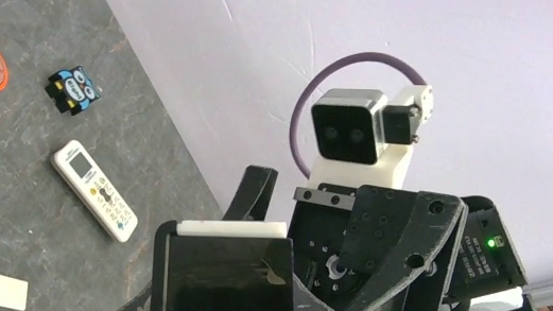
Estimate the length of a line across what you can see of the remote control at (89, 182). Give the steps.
Physical span: about 12.9 cm
Edge pixels: (62, 149), (131, 234)
Apparent span = sqrt((131 - 62)^2 + (234 - 149)^2) = 109 px
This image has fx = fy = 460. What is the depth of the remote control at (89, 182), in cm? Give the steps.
Distance from the camera = focal length * physical span / apparent span = 460 * 12.9 / 109 = 54.4 cm
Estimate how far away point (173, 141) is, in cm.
78.2
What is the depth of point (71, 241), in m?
0.510
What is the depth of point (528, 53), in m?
0.654
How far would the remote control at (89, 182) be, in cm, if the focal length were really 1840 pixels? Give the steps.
Distance from the camera = focal length * physical span / apparent span = 1840 * 12.9 / 109 = 217.8 cm
